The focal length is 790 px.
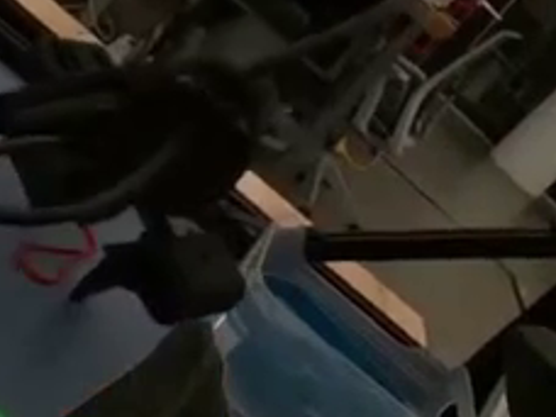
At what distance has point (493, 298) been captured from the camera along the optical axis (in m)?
4.18

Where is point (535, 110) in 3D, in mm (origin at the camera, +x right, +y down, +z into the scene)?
(1568, -592, 4779)

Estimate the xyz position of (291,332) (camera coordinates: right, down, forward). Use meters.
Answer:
(0.009, 0.077, 0.486)

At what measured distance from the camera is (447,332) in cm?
335.4

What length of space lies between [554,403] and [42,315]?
0.40 meters

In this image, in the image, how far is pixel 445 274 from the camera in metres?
3.92

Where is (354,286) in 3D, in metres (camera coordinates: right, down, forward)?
(0.072, 0.073, 0.732)

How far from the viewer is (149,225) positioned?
42.1 cm

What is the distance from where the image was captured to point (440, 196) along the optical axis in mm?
4576

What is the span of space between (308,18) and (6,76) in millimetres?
348

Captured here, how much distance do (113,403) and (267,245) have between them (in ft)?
1.50

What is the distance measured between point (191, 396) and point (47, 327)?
38.6 cm

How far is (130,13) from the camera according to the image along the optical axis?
317.7cm

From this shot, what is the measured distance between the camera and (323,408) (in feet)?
1.65

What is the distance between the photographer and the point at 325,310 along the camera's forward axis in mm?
616

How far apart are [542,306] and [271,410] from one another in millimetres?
273

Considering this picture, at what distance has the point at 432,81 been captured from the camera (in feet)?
10.61

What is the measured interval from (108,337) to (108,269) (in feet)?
0.21
